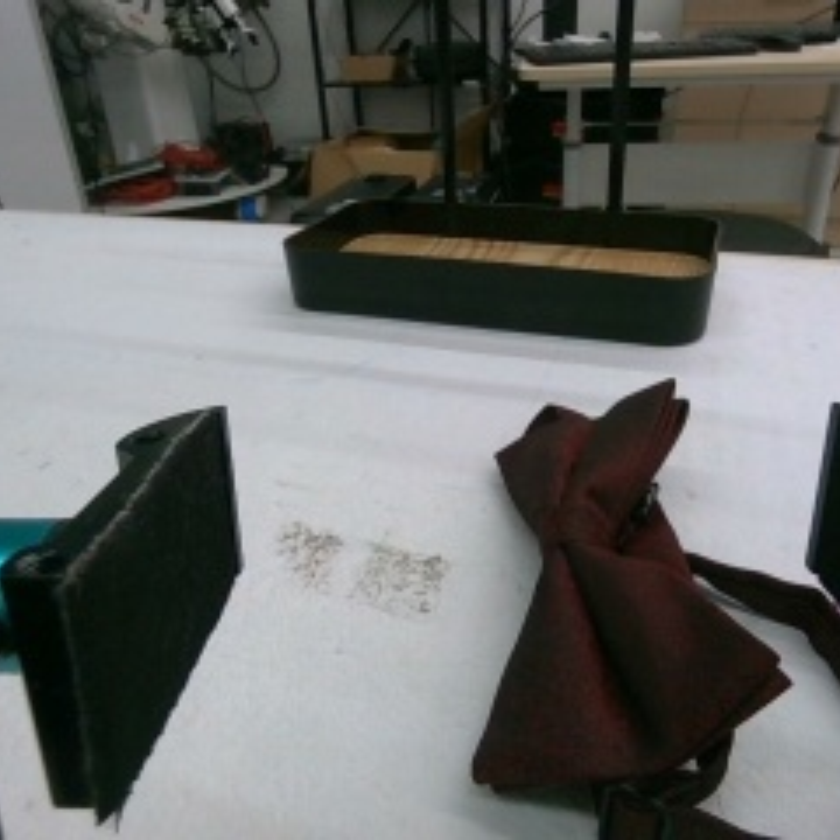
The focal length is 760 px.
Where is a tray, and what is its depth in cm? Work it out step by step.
Pixel: (502, 267)
Edge pixels: (287, 258), (710, 282)
Size in the image = sqrt((710 - 287)^2 + (282 - 258)^2) = 424 px
Physical size ≈ 18.8 cm
Depth = focal length * physical size / size in the image = 760 * 18.8 / 424 = 33.7 cm
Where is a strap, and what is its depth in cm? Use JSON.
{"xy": [649, 806], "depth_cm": 13.0}
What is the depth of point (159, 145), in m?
3.024
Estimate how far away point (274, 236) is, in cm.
49.0
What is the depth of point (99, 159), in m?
2.991
